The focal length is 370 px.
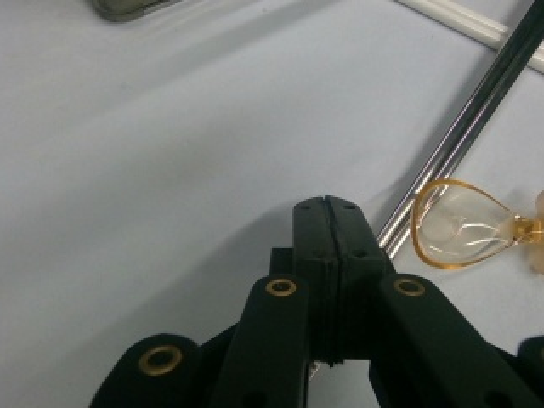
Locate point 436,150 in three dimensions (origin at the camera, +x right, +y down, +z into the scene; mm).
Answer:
(59, -19, 130)

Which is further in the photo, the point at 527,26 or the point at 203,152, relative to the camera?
the point at 527,26

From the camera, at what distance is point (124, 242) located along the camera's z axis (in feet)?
0.36

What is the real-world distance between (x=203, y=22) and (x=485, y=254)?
0.428 feet

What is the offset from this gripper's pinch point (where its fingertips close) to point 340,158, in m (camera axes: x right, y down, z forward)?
(0.008, -0.023, 0.013)

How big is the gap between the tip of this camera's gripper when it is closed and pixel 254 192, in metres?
0.02

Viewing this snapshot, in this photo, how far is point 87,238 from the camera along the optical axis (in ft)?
0.35

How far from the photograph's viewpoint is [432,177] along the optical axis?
0.12 m

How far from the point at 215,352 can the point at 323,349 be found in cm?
2.7

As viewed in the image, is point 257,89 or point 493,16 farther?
point 493,16

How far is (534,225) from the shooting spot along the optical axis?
12.0 cm

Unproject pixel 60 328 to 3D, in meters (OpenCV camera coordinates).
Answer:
(-0.055, 0.033, 0.098)

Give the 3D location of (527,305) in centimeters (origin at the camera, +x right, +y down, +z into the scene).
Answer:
(8.1, 3.2, 11.2)

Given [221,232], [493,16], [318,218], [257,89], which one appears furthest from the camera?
[493,16]

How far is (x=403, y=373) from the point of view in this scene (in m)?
0.06

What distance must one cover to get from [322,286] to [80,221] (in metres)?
0.07

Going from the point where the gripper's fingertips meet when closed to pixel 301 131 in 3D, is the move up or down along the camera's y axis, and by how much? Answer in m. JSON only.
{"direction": "up", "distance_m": 0.033}

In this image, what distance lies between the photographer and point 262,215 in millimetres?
115

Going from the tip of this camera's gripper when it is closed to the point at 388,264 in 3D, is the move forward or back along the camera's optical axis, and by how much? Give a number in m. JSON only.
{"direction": "back", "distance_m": 0.033}

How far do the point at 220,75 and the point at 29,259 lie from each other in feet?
0.27

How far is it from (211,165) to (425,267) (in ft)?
0.25

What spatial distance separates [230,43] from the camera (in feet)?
0.45

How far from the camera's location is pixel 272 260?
0.276 feet

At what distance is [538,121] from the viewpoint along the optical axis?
0.14m

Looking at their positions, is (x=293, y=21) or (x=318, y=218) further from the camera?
(x=293, y=21)

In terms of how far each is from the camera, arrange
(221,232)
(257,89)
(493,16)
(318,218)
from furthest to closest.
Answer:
(493,16), (257,89), (221,232), (318,218)

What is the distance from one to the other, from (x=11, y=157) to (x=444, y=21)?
17.1 centimetres
